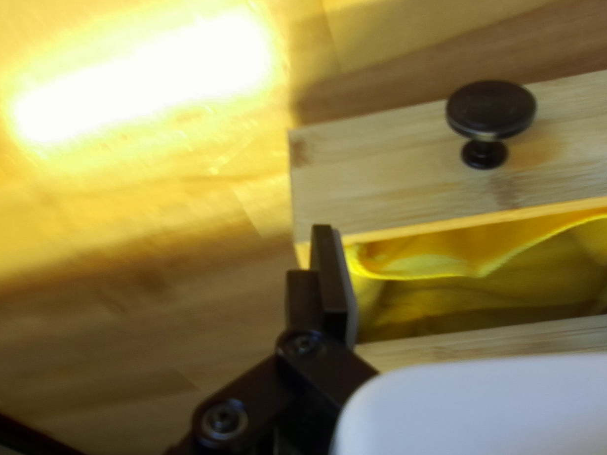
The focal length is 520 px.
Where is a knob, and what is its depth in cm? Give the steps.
Pixel: (489, 106)
Edges: (460, 134), (535, 104)
Apparent span = sqrt((535 - 460)^2 + (134 - 104)^2) = 81 px
Physical span: about 2.8 cm
Depth = focal length * physical span / apparent span = 520 * 2.8 / 81 = 18.0 cm
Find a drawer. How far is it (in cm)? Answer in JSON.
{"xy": [516, 236], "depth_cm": 20.8}
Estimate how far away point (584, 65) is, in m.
0.233
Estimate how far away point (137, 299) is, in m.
0.369
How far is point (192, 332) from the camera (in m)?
0.405
